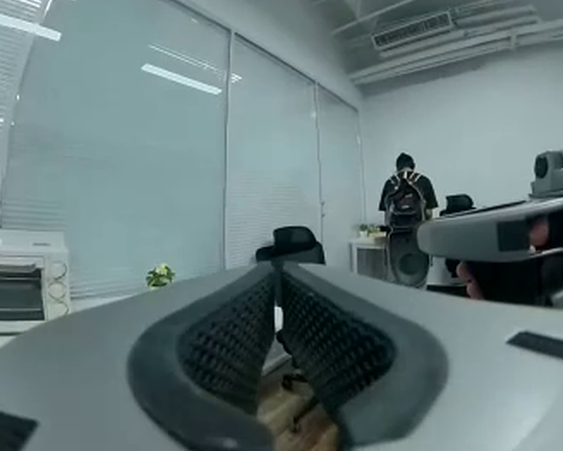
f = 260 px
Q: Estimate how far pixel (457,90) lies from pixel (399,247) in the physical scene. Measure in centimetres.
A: about 211 centimeters
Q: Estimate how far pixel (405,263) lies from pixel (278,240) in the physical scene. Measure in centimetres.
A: about 99 centimeters
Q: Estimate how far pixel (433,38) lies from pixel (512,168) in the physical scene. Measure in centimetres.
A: about 165 centimeters
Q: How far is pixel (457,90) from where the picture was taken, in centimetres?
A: about 243 centimeters
